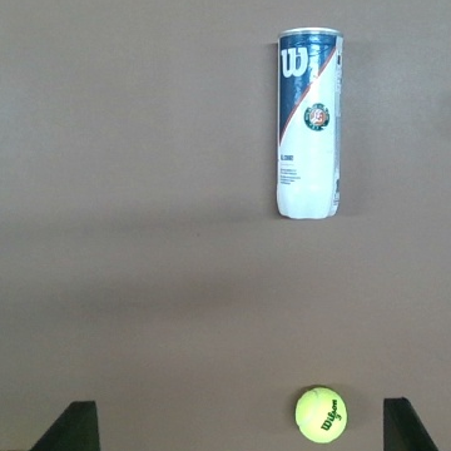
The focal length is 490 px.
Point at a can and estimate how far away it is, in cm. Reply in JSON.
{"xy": [311, 51], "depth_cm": 52.7}
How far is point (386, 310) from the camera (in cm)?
64.9
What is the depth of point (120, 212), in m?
0.63
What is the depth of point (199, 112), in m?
0.61
